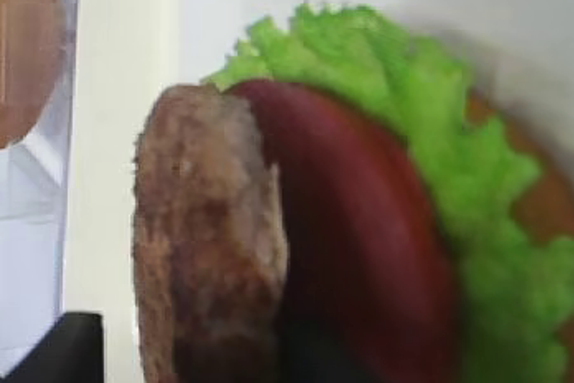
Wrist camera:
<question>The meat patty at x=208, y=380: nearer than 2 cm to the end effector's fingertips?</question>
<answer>yes</answer>
